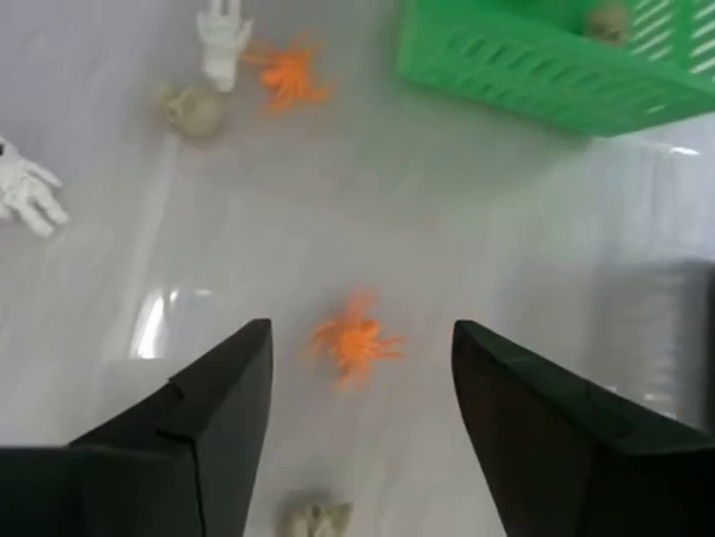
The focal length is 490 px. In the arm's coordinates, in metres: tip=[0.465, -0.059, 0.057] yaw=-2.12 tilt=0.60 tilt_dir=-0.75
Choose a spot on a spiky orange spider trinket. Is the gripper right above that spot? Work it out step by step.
Spiky orange spider trinket: pixel (355, 342)
Where the gripper would land: (338, 357)
Offset right in the image ≈ 0.005 m
Offset up in the image ≈ 0.005 m
Image right, in the arm's axes = (cos(yaw), sin(yaw)) = (cos(-2.12), sin(-2.12)) = (-0.522, -0.853)
Image up, in the arm's axes = (-sin(yaw), cos(yaw)) = (0.853, -0.522)
Move = offset right × image right + offset up × image up = 0.005 × (-0.522, -0.853) + 0.005 × (0.853, -0.522) = (0.002, -0.007) m
Target = tip + move = (0.465, -0.059) + (0.002, -0.007) = (0.467, -0.066) m
Length of the move = √(0.002² + (-0.007)²) = 0.007 m
Lined up (within 0.02 m)? 0.007 < 0.02, so yes
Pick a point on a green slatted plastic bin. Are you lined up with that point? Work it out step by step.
Green slatted plastic bin: pixel (569, 60)
Where the gripper would land: (338, 357)
Offset right in the image ≈ 0.058 m
Offset up in the image ≈ 0.080 m
Image right, in the arm's axes = (cos(yaw), sin(yaw)) = (cos(-2.12), sin(-2.12)) = (-0.522, -0.853)
Image up, in the arm's axes = (-sin(yaw), cos(yaw)) = (0.853, -0.522)
Move = offset right × image right + offset up × image up = 0.058 × (-0.522, -0.853) + 0.080 × (0.853, -0.522) = (0.038, -0.091) m
Target = tip + move = (0.465, -0.059) + (0.038, -0.091) = (0.503, -0.150) m
Length of the move = √(0.038² + (-0.091)²) = 0.099 m
Lined up (within 0.02 m)? 0.099 ≥ 0.02, so no
